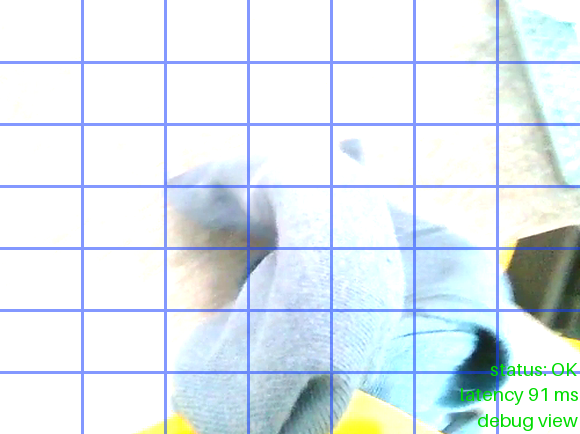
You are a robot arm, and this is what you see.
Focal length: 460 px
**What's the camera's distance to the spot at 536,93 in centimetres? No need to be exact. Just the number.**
51

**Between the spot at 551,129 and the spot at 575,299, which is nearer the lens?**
spot at 575,299

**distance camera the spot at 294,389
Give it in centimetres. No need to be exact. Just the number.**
6

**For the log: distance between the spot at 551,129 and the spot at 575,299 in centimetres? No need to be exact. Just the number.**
31

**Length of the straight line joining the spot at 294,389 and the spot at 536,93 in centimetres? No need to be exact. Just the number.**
55

